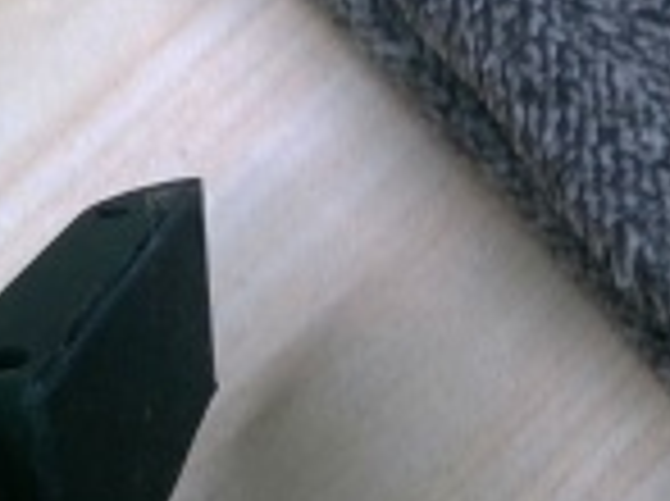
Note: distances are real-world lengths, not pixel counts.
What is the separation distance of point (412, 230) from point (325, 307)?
0.56 inches

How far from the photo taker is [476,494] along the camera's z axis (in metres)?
0.111

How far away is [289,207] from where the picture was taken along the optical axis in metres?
0.124

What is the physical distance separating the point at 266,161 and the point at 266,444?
0.035 meters

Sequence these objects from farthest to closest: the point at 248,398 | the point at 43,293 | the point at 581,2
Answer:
the point at 248,398 > the point at 581,2 > the point at 43,293

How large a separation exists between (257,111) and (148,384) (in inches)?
2.19

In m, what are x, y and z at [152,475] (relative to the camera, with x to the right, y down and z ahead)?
(-0.015, 0.018, 0.084)

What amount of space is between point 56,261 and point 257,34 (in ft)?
0.202

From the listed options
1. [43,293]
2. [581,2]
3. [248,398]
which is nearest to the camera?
[43,293]

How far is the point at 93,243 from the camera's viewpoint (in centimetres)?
8.3

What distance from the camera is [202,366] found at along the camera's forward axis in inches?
3.77

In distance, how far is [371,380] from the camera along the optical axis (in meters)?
0.116

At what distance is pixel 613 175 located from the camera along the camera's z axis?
9.3cm

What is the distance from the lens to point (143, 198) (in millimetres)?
90

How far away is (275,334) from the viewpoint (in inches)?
4.69

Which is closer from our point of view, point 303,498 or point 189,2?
point 303,498

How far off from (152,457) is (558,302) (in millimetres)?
54

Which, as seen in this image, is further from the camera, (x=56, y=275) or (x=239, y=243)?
(x=239, y=243)

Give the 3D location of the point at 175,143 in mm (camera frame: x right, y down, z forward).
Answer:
(-20, -14, 129)

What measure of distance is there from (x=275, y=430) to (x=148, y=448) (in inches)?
1.35

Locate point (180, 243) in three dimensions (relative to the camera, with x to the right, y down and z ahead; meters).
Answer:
(-0.013, -0.001, 0.089)

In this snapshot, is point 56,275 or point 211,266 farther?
point 211,266

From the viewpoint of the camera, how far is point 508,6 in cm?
9.6
